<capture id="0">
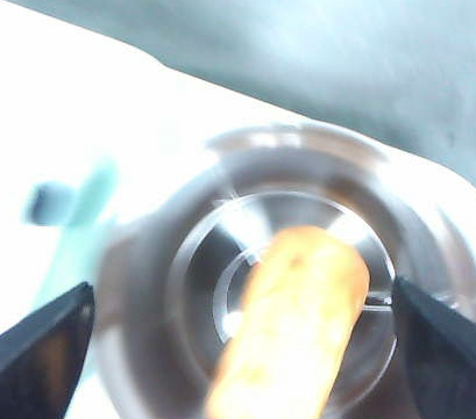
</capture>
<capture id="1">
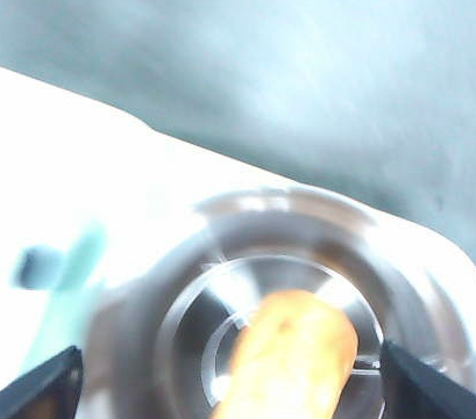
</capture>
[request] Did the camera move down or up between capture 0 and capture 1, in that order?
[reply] up
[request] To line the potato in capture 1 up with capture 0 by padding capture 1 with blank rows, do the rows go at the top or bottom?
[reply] bottom
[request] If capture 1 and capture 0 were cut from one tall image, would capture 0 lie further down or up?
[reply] down
